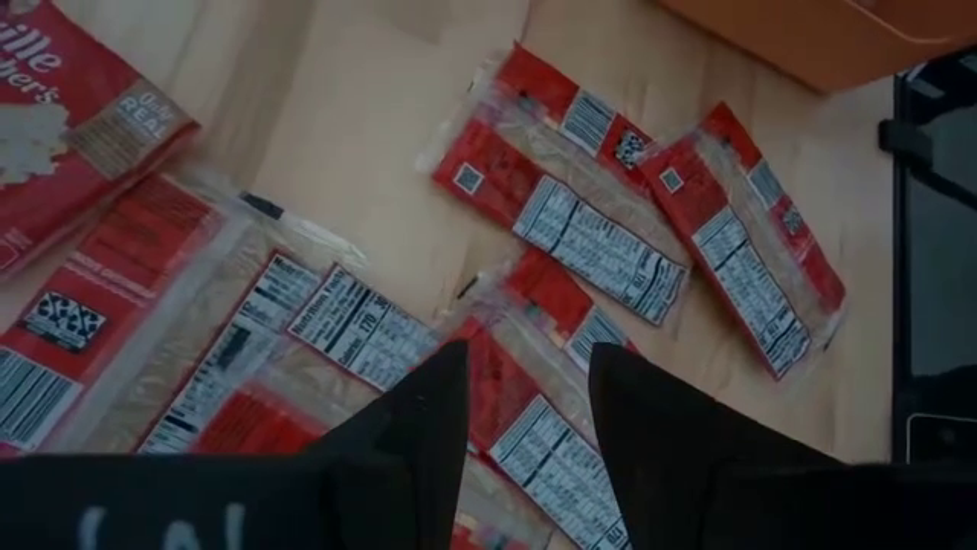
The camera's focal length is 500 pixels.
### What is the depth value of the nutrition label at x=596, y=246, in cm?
28.1 centimetres

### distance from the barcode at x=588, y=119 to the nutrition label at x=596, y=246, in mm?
77 millimetres

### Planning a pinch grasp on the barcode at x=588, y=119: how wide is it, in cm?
2.7 centimetres

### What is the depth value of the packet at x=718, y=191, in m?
0.307 metres

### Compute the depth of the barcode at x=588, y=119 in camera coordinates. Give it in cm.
29.2 centimetres

